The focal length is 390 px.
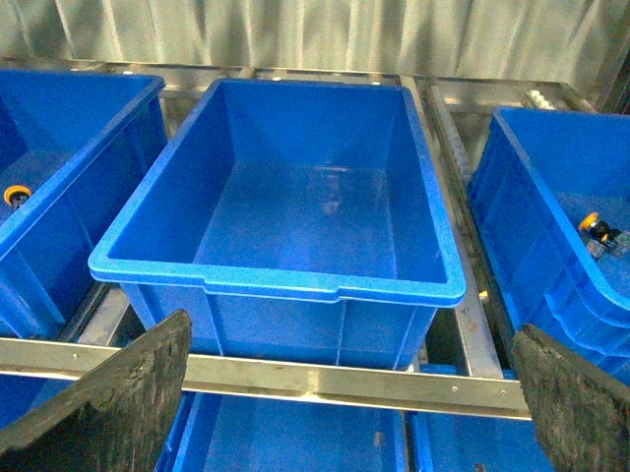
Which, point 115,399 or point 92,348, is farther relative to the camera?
point 92,348

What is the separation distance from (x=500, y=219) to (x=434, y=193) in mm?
182

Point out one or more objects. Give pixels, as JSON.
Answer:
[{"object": "smooth-fronted bin", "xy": [296, 285]}, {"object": "yellow button", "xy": [591, 222]}, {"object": "yellow cap", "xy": [15, 195]}]

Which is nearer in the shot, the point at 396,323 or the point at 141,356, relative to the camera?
the point at 141,356

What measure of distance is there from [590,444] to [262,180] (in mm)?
740

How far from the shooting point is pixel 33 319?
43.4 centimetres

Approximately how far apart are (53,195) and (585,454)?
51.0 cm

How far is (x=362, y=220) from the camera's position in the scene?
67.9cm

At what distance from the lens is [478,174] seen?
66.6cm

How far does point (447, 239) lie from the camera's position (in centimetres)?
39.0

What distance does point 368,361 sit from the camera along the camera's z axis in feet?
1.452

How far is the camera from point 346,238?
64.1cm

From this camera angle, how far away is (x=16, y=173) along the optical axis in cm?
74.5

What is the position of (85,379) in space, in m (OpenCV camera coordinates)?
(-0.043, 0.026, 0.073)

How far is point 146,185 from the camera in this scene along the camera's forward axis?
44.7cm

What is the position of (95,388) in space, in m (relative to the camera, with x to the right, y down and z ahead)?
(-0.038, 0.026, 0.069)

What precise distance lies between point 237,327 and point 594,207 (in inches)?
27.45
